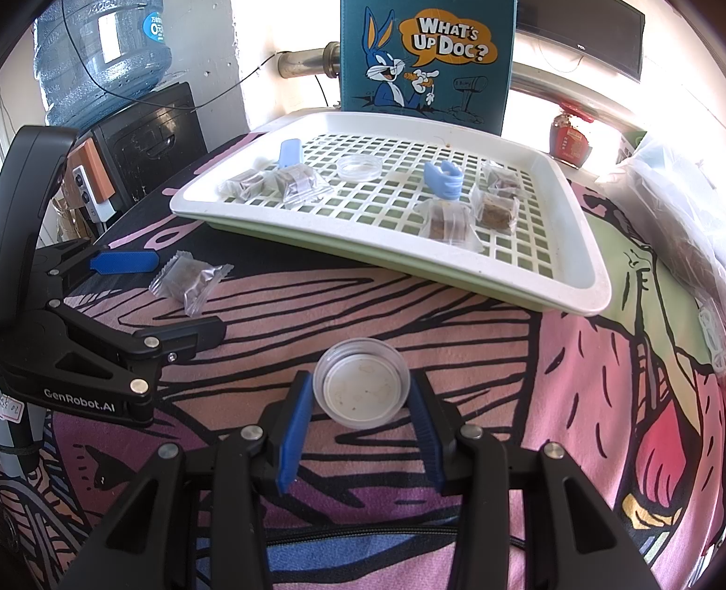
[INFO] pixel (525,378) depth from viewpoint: 12.0 centimetres
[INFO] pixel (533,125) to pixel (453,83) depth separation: 6.8 centimetres
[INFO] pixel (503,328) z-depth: 14.0 centimetres
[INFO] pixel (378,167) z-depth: 23.0 centimetres
